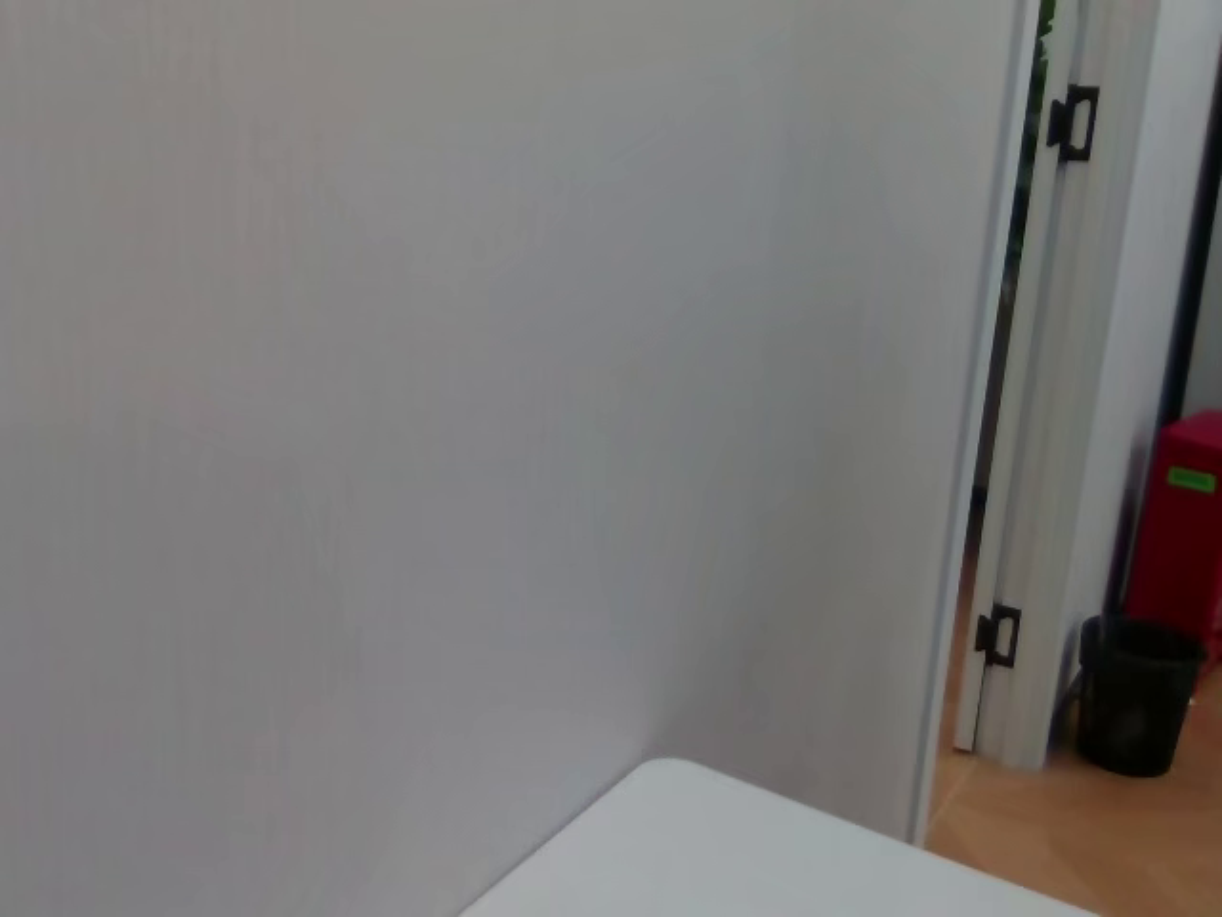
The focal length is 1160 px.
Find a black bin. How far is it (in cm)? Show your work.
Location: (1140, 694)
Opposite edges: (1113, 773), (1148, 622)
Size in the image = √((1148 − 1113)² + (773 − 622)²) = 155 px
True size ≈ 31.9 cm
Depth = focal length × true size ÷ size in the image = 1160 × 31.9 ÷ 155 = 238.7 cm
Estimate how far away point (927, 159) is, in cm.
108.6
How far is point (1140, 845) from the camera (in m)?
2.106
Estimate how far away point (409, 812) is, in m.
0.593
